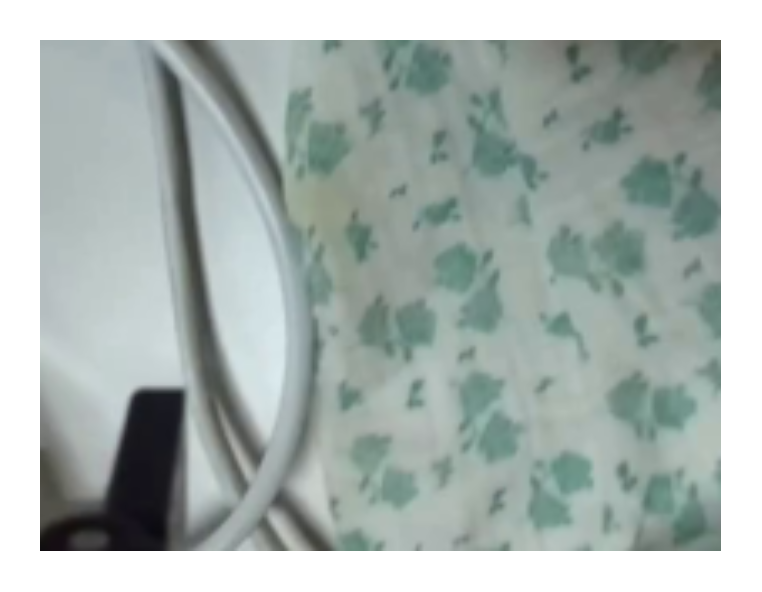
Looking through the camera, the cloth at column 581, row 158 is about 34 cm away.
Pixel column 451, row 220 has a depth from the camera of 35 cm.
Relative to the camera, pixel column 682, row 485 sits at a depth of 35 cm.
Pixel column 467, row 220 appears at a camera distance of 35 cm.
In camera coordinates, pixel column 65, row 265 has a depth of 38 cm.
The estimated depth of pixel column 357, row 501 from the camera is 37 cm.
